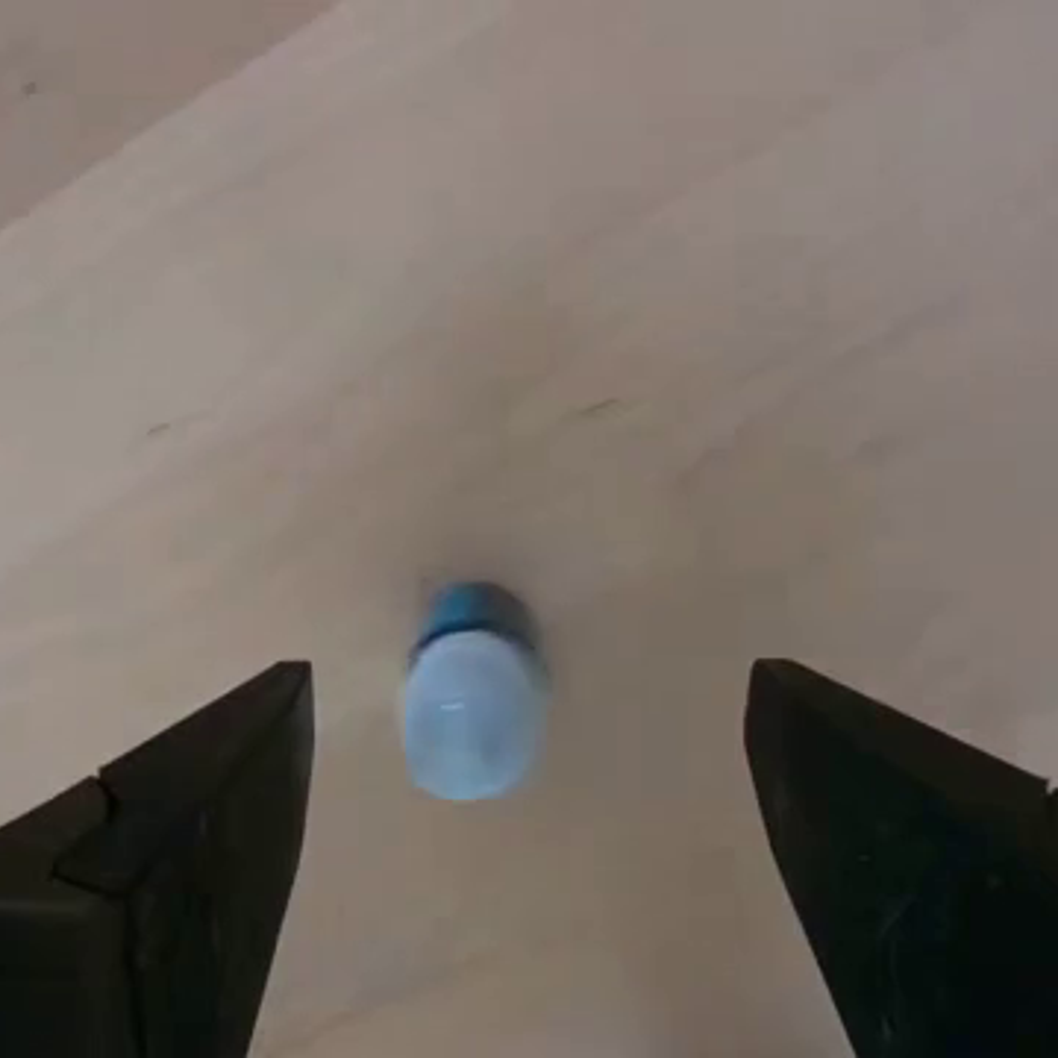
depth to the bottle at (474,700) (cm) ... 12
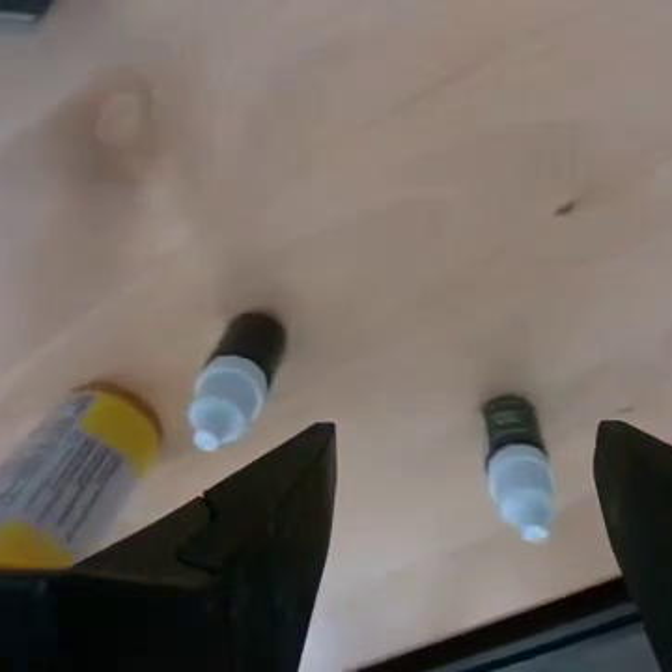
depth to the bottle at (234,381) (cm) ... 15
